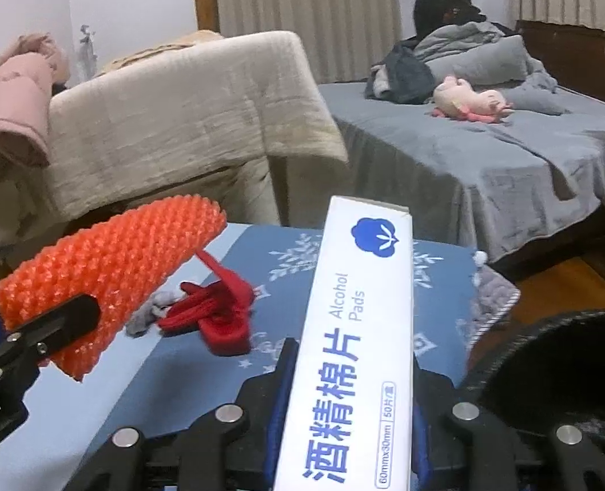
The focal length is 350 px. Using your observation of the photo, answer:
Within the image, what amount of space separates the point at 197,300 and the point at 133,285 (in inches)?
8.02

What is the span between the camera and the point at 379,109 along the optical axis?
141.0 centimetres

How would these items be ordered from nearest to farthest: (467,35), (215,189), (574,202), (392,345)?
(392,345) < (574,202) < (467,35) < (215,189)

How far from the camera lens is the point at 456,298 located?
1.142 feet

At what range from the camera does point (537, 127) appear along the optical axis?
1013 millimetres

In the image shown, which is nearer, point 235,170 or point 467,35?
point 467,35

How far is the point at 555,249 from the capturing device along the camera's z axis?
3.452ft

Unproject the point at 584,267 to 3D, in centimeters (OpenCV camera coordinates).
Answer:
(106.2, 7.5, 101.5)

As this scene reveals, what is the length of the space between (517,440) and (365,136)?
1.239 metres

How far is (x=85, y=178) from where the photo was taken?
656 millimetres

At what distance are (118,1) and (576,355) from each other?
297.1 cm

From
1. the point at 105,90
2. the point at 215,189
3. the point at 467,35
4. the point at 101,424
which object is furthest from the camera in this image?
the point at 215,189

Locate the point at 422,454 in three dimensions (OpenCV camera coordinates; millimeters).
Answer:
(25, 46, 64)

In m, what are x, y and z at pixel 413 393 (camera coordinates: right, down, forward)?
(0.028, 0.038, 0.082)

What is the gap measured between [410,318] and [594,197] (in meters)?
1.312

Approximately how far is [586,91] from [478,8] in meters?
1.143

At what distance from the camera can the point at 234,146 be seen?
722 millimetres

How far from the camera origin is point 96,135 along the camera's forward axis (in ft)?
2.040

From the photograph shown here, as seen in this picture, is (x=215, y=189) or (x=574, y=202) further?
(x=215, y=189)

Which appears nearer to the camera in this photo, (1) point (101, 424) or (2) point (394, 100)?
(1) point (101, 424)

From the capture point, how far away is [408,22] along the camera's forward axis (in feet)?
8.299

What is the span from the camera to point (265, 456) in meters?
0.068

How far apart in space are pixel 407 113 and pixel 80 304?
134.3 cm
